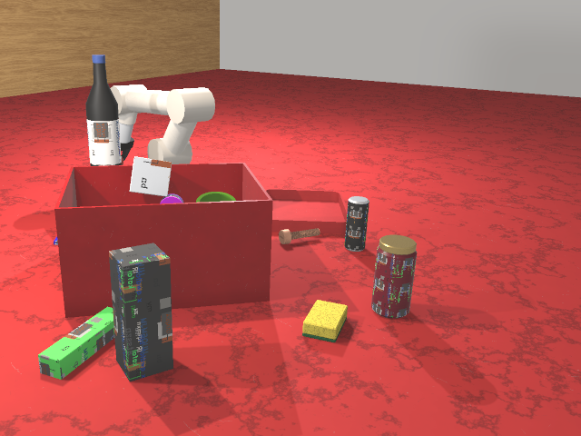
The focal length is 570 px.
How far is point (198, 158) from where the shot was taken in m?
2.302

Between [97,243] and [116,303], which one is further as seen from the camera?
[97,243]

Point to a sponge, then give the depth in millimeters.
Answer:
(325, 321), 1049 millimeters

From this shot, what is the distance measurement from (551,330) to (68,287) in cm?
93.4

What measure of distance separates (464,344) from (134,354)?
590mm

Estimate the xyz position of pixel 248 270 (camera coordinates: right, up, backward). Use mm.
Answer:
(-85, -105, -1138)

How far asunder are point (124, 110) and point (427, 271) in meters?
1.007

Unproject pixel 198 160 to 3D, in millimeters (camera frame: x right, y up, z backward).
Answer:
(-372, 233, -2274)

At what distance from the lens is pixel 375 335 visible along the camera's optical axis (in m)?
1.066

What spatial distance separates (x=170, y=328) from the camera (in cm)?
90.8

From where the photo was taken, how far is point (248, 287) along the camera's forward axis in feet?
3.778

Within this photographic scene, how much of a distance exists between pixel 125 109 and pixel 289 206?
0.578 m

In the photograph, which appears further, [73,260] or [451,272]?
[451,272]

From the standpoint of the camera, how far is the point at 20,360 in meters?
0.938

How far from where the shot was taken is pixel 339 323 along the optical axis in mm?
1045

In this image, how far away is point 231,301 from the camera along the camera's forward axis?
3.779 feet

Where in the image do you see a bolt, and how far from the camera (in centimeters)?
(289, 236), 145.5 centimeters

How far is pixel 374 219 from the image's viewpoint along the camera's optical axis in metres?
1.689

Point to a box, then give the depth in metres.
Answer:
(150,176), 1.104 metres

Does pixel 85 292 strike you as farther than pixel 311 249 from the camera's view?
No
